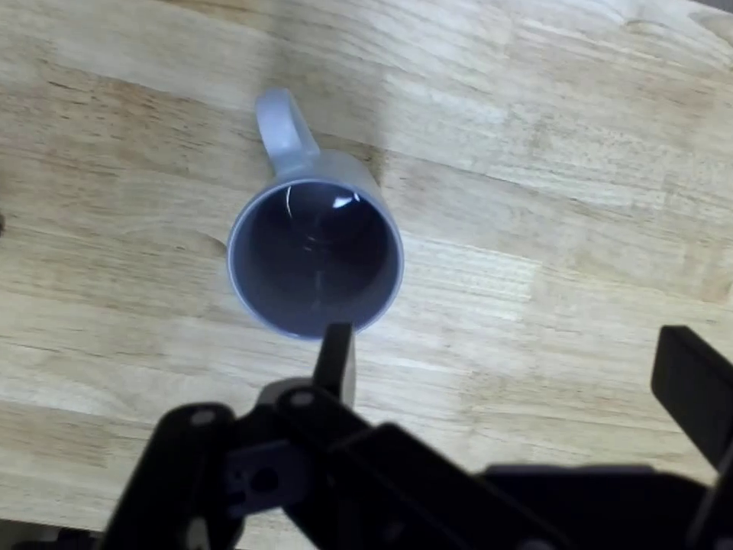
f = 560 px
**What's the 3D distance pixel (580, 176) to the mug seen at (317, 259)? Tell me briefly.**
Measured in 3D, the distance from pixel (580, 176) to the mug seen at (317, 259) is 0.193 meters.

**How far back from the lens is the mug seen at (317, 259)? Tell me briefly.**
The mug seen at (317, 259) has a depth from the camera of 0.355 meters.

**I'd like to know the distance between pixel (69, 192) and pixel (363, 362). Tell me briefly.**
The distance of pixel (69, 192) from pixel (363, 362) is about 0.235 meters.

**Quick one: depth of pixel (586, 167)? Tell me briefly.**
Seen from the camera, pixel (586, 167) lies at a depth of 0.382 meters.

